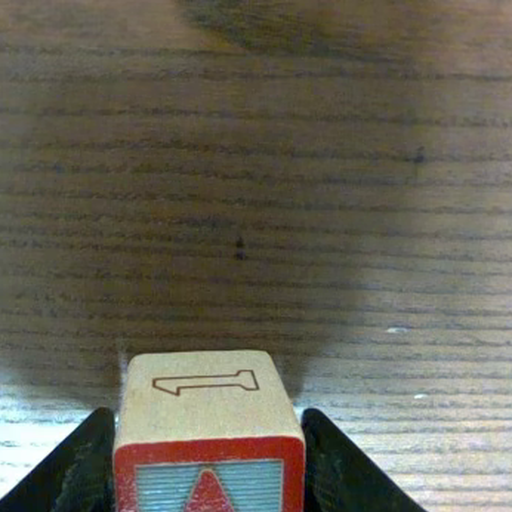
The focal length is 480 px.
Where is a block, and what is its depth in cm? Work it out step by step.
Location: (209, 437)
Edges: (116, 441), (304, 441)
Apparent span = 304 - 116 = 188 px
Actual span ≈ 2.8 cm
Distance = focal length × actual span / apparent span = 480 × 2.8 / 188 = 7.1 cm
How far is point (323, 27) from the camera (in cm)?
8.5
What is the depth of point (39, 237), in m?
0.09
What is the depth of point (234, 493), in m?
0.07
